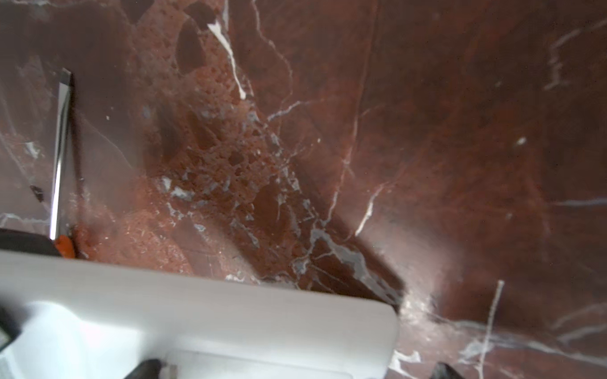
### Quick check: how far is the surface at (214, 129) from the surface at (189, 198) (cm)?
3.5

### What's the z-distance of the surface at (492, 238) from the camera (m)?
0.095

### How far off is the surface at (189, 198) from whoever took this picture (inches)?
5.4

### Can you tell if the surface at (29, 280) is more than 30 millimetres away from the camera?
yes

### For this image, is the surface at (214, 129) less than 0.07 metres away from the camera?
no

